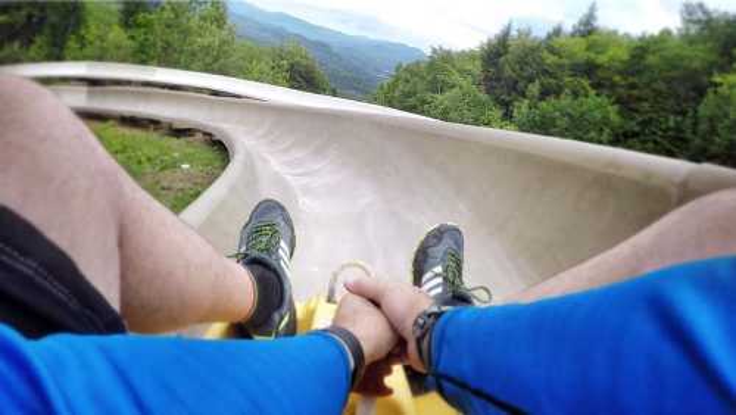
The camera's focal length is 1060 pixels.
how far away is the gray sneaker seen at (276, 264) from the camera in this shot
Measure in meters.
Answer: 2.13 meters
If I drew a straight line from the point at (505, 155) to the gray sneaker seen at (276, 264), how long would it be (meters)?
Answer: 0.65 meters
What distance separates the point at (311, 298) from the point at (515, 161) (meters)?
Answer: 0.66 meters
Need to know if the point at (311, 298) is further from the camera than the point at (515, 161).
Answer: yes
Report the depth value at the point at (127, 9). Measure in meters.
Answer: 1.49 meters
